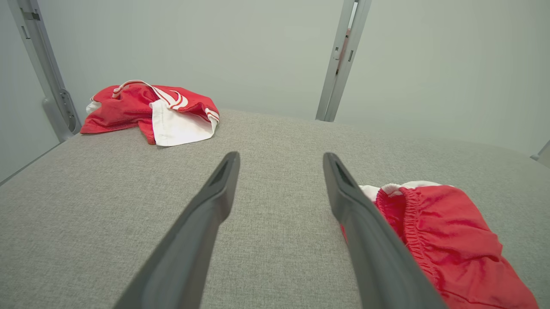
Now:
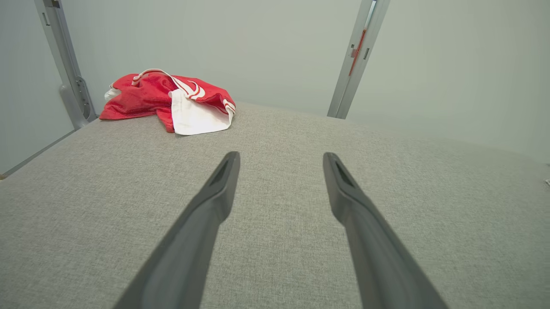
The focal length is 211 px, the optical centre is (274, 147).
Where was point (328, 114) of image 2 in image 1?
[316, 117]
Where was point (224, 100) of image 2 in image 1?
[206, 109]
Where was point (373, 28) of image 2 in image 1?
[356, 31]
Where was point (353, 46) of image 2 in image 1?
[337, 49]
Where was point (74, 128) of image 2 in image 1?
[59, 141]
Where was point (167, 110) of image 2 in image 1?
[149, 121]
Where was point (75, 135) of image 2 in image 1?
[55, 151]
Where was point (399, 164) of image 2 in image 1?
[383, 165]
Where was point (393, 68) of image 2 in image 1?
[377, 69]
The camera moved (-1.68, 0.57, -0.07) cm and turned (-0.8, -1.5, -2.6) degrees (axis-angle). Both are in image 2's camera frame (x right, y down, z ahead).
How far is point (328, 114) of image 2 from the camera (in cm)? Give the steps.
Same point in image 1: (316, 117)
Lens distortion: small
Corrected for the turn = (316, 117) rotated by (0.8, 1.5, 2.6) degrees = (323, 116)
Disparity in x = 323 - 328 = -5 px, too small to triangulate
Depth ≈ 79.7 cm
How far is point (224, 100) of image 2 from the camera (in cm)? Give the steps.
Same point in image 1: (206, 109)
Lens distortion: small
Corrected for the turn = (206, 109) rotated by (0.8, 1.5, 2.6) degrees = (214, 103)
Disparity in x = 214 - 224 = -10 px
Pixels from centre = 214 - 274 = -60 px
Depth = (focal length × move right - pixels from centre × move ahead) / disparity = (211 × (-1.68) - (-60) × (-0.07)) / (-10) = (-354.48 - 4.2) / (-10) = -358.68 / (-10) = 35.9 cm
